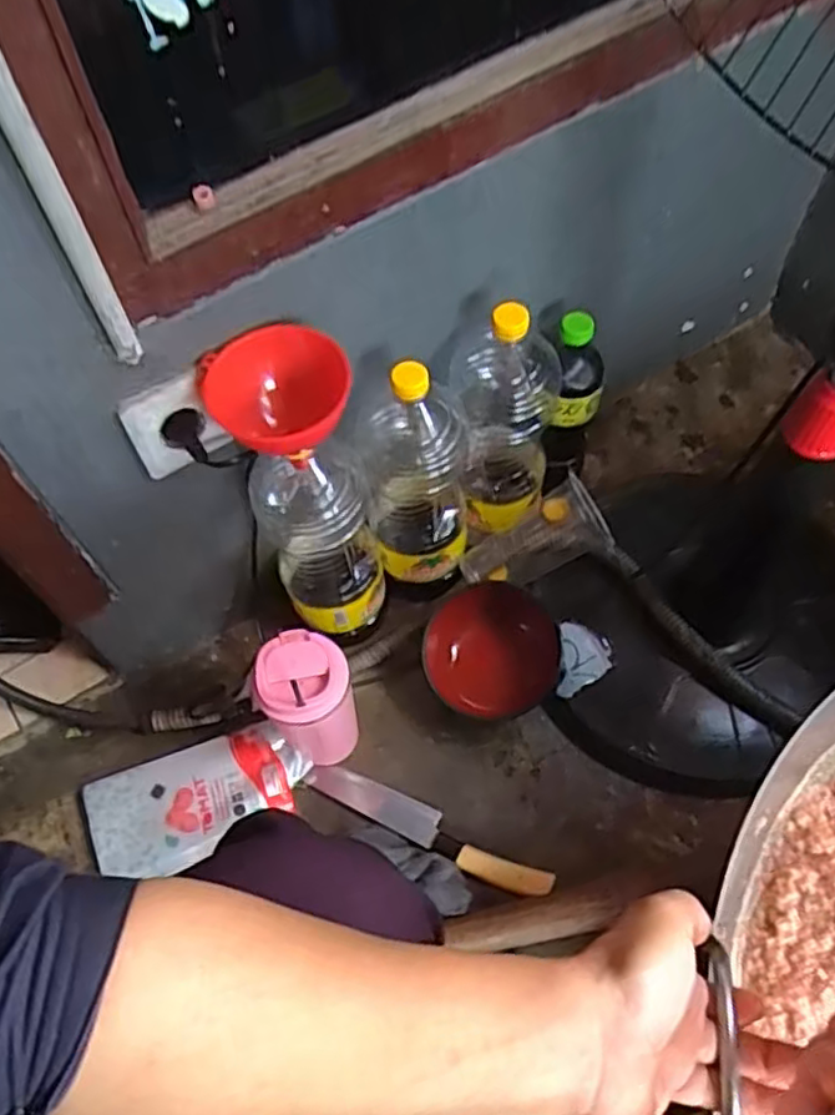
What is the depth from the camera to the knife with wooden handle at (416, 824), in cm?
79.5
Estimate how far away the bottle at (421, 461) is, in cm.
78.0
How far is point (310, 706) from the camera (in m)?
0.732
